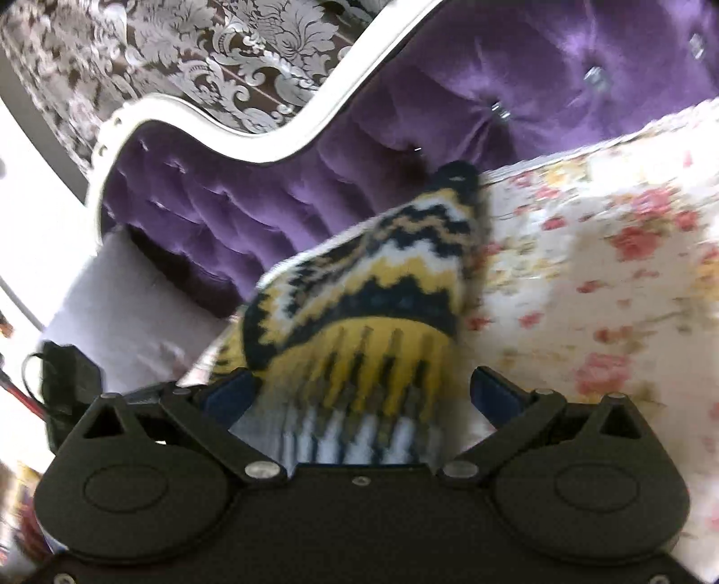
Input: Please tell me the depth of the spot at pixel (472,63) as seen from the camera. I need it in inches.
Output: 7.9 inches
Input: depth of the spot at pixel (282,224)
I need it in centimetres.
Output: 49.4 centimetres
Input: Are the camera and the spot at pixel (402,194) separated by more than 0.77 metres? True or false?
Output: false
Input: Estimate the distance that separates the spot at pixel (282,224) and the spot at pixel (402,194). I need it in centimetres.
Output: 22.9 centimetres
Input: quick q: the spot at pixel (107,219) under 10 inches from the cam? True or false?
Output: false
